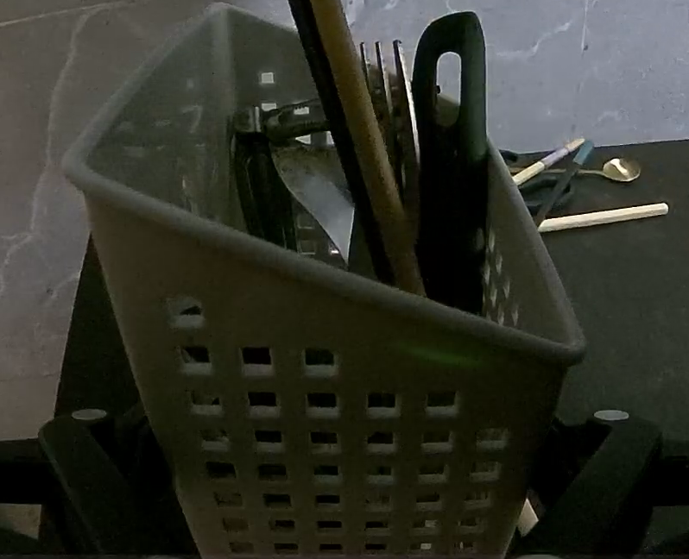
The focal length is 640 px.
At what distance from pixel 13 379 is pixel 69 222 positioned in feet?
0.569

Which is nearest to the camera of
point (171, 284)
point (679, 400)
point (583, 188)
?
point (171, 284)

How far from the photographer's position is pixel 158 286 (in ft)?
0.303

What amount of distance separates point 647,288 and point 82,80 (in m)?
0.376

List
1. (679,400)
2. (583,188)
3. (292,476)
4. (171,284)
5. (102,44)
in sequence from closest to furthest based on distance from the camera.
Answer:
(171,284) → (292,476) → (679,400) → (102,44) → (583,188)

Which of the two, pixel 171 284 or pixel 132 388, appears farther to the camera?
pixel 132 388

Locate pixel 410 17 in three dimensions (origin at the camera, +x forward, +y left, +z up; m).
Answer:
(0.412, -0.045, 0.177)

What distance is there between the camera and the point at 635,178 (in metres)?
0.446

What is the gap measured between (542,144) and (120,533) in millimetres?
479

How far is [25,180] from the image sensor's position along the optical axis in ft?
1.367

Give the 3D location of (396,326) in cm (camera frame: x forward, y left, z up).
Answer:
(9.2, -0.7, -0.7)

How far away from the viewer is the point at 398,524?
0.380 feet

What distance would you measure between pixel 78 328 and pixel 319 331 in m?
0.265

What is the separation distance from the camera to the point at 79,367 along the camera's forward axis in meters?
0.298

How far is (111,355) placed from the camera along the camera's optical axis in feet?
1.000

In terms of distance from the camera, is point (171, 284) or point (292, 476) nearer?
point (171, 284)

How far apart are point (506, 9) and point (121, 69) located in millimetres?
271

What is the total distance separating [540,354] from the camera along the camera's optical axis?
9.2 cm

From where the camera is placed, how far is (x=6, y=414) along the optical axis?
1.745ft

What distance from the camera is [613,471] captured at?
0.083 m

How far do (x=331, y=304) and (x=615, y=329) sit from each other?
265 millimetres

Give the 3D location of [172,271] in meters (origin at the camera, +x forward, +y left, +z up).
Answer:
(0.091, 0.025, 0.001)

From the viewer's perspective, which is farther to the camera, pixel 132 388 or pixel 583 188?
pixel 583 188
